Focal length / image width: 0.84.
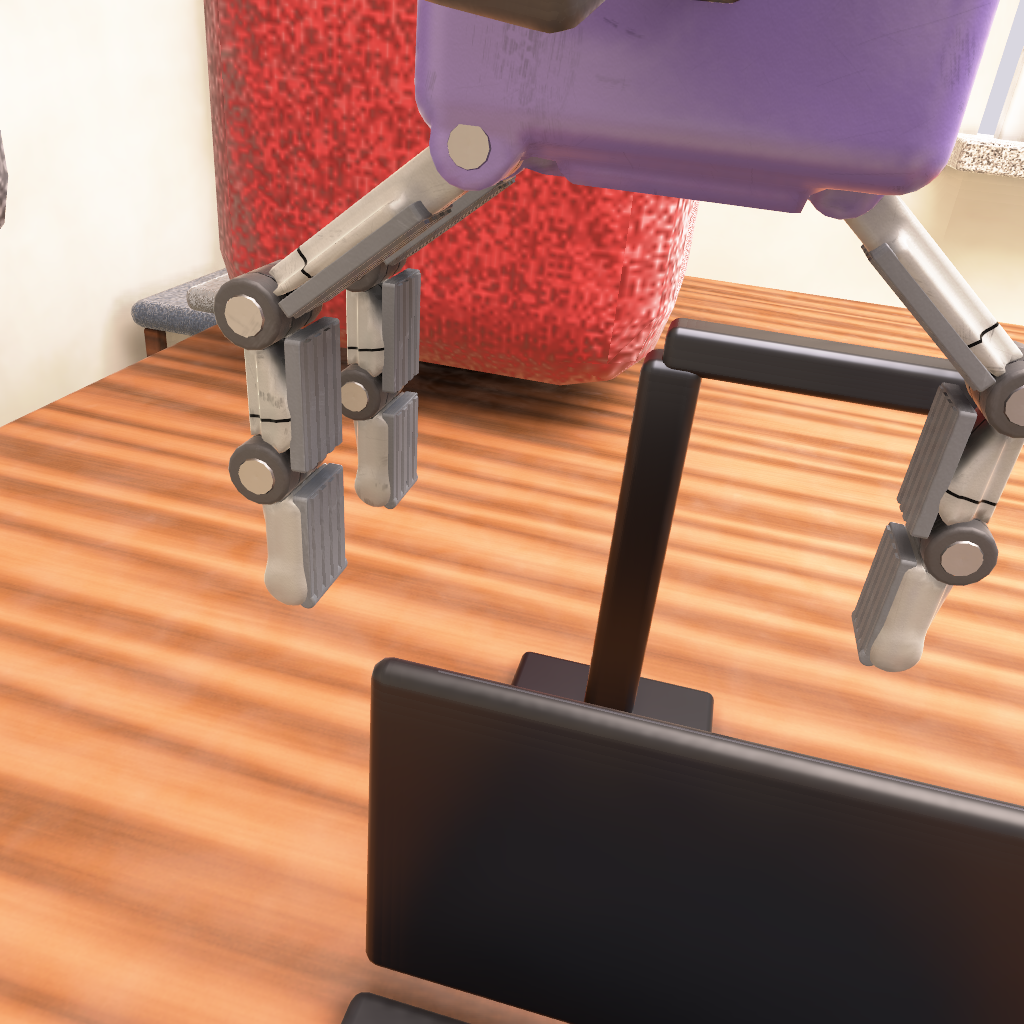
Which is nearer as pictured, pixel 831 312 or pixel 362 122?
pixel 362 122

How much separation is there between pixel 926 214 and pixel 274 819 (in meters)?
2.631

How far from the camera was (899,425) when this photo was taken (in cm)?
95.9

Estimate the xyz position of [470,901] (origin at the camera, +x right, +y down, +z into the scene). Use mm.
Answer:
(-14, 135, 299)

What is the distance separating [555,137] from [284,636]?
434 mm

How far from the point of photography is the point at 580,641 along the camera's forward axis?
553mm

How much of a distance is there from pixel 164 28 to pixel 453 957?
206.7cm

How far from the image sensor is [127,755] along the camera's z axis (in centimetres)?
43.4

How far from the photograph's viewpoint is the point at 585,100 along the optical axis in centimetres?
14.0

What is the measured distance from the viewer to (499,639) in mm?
547

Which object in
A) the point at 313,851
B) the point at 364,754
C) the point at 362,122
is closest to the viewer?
the point at 313,851

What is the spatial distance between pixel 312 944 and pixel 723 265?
102.32 inches

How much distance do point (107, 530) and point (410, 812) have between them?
426 millimetres

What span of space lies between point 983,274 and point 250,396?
2794 millimetres

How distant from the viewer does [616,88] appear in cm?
13.8

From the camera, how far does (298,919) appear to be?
0.364m

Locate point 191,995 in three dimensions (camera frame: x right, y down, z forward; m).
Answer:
(-0.123, 0.185, 0.331)

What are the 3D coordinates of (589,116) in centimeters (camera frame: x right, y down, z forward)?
(1.3, -6.5, 14.1)

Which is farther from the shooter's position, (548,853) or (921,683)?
(921,683)

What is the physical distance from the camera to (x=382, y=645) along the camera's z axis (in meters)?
0.531

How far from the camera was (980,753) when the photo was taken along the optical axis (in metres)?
0.495

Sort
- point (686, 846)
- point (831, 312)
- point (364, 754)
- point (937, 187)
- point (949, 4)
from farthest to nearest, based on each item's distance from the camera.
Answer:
point (937, 187)
point (831, 312)
point (364, 754)
point (686, 846)
point (949, 4)
